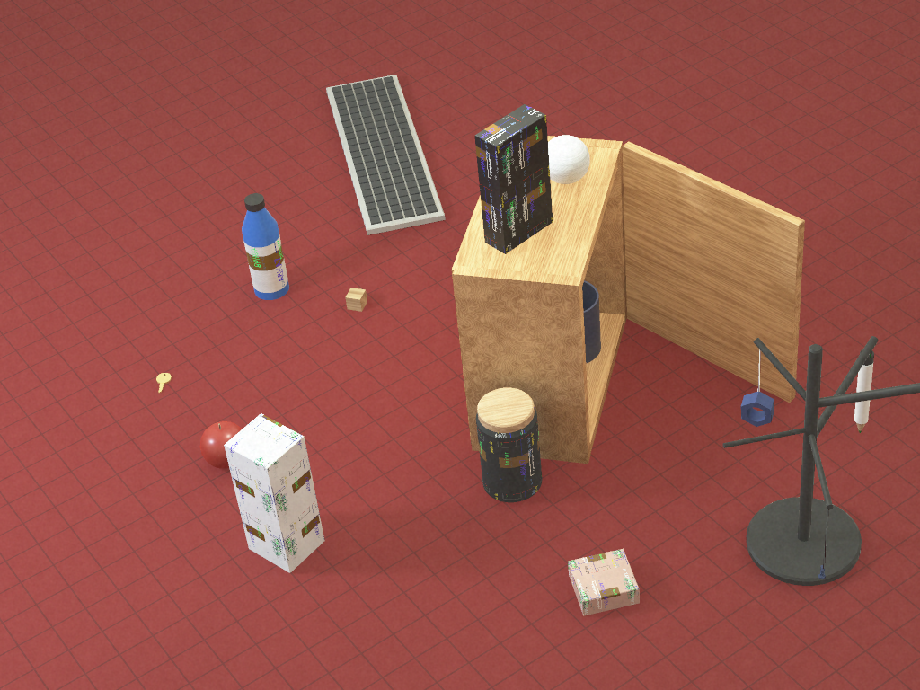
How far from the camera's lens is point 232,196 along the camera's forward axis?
307.5 cm

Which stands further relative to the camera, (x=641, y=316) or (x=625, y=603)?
(x=641, y=316)

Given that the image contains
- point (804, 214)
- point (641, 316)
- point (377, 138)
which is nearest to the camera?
point (641, 316)

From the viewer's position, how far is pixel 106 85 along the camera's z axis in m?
3.364

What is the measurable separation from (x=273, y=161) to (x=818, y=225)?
93.8cm

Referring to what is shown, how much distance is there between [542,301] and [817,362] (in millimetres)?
378

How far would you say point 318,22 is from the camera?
3466 millimetres

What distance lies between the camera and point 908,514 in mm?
2417

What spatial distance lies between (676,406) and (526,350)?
0.992 ft

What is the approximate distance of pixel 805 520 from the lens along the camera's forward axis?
2.352m

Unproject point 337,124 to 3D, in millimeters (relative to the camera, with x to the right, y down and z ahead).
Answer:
(-215, -387, 3184)

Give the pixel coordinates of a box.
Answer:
(514,178)

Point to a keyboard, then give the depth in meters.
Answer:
(384, 155), 3.096 meters

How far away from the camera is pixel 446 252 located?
114.73 inches

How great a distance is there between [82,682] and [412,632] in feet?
1.403

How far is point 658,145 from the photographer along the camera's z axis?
3.082 metres

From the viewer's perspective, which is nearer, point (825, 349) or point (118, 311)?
point (825, 349)

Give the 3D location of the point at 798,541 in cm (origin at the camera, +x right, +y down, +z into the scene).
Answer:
(44.4, 25.8, 238.0)

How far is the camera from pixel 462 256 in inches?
93.89
